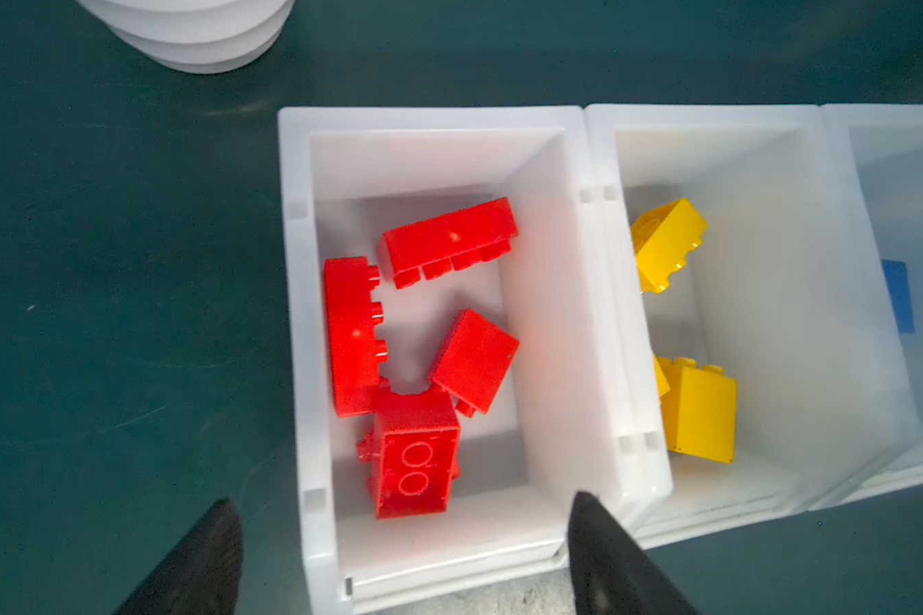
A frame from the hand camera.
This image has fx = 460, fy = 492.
Prompt: Suppose the yellow legos at pixel (698, 410) was the goal and the gripper had been traveling to the right as the camera sees it. Has it overshot or stopped short?
Response: Stopped short

Prompt: If things can only be pushed rightward in the camera's view, which of the yellow legos at pixel (698, 410) or the red legos at pixel (450, 239) should be pushed to widen the gap between them?
Response: The yellow legos

